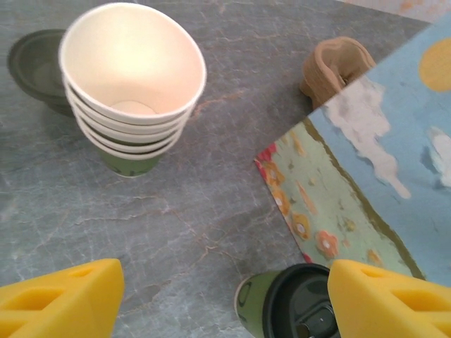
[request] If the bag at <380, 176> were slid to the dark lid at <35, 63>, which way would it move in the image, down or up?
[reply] Up.
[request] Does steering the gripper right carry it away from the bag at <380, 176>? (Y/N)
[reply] N.
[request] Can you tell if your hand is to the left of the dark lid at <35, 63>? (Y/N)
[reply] N.
